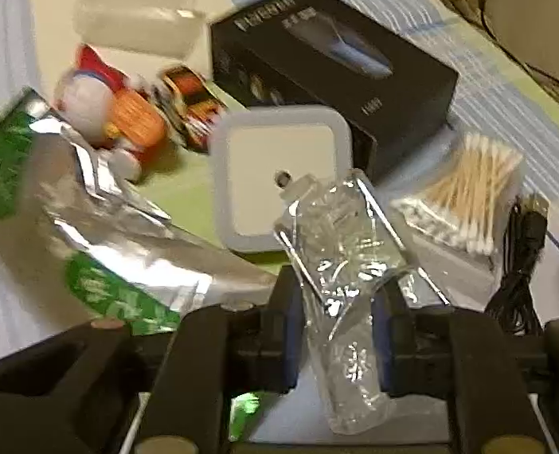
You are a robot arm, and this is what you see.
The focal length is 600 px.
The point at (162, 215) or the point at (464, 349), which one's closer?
point at (464, 349)

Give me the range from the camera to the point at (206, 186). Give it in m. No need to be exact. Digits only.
0.31

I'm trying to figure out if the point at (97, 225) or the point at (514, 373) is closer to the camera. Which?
point at (514, 373)

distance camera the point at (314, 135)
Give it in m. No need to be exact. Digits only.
0.26

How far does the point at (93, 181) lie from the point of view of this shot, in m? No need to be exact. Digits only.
0.28

